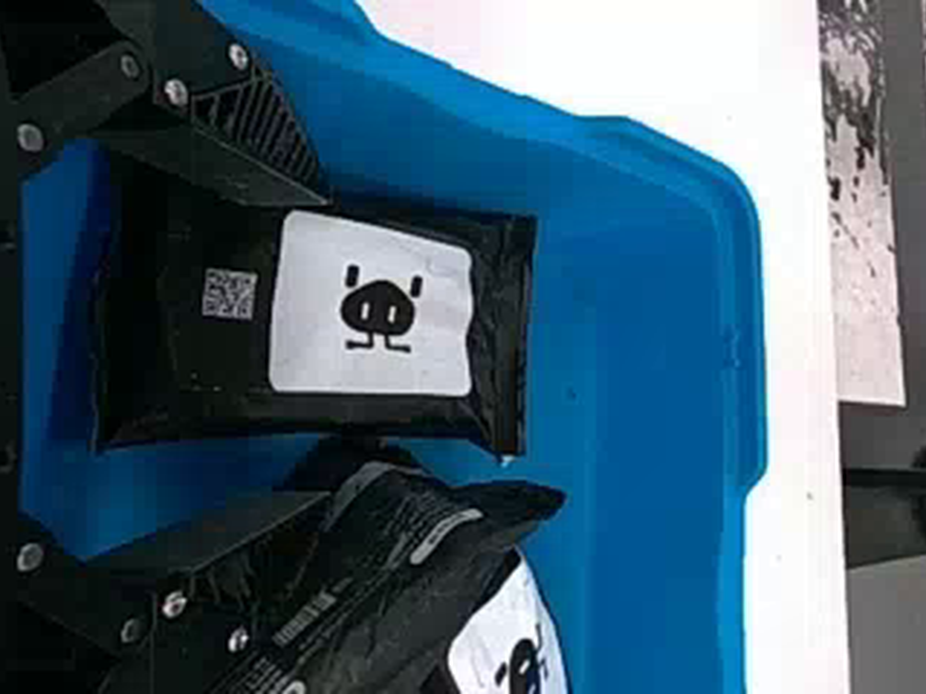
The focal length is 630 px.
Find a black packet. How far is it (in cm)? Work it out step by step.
Pixel: (308, 328)
Edge pixels: (96, 302), (524, 327)
Apparent size = √((524 - 96)² + (327 - 302)²) = 429 px
Physical size ≈ 13.2 cm
Distance from the camera = focal length · physical size / apparent size = 630 · 13.2 / 429 = 19.4 cm
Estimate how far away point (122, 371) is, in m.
0.174
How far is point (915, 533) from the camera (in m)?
1.881
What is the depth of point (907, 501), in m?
1.876
